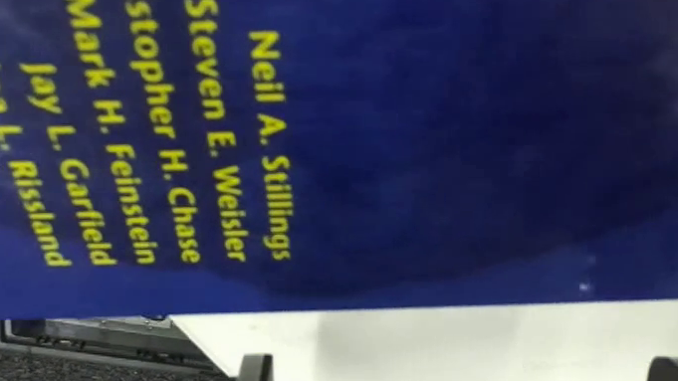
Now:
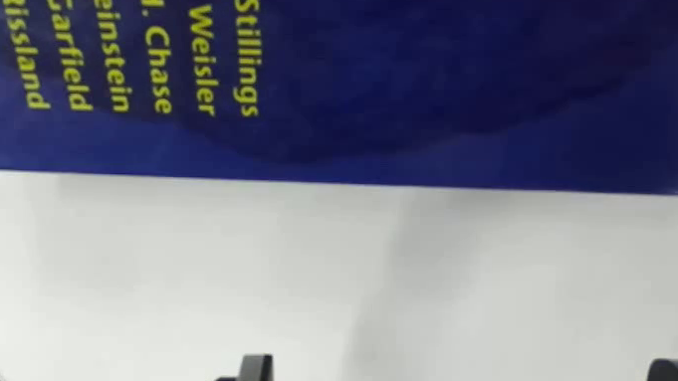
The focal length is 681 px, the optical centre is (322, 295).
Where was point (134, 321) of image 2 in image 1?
hidden
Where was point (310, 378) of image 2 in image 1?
hidden
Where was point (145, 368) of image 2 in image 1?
hidden
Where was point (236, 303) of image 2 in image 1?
hidden
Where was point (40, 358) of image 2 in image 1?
hidden
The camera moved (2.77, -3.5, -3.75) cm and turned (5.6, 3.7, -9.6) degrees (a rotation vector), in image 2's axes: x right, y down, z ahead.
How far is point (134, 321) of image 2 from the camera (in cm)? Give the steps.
Match in image 1: hidden, so can't triangulate
Depth ≈ 19.4 cm
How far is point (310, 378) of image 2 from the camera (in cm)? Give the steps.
Match in image 1: hidden, so can't triangulate
Depth ≈ 20.0 cm
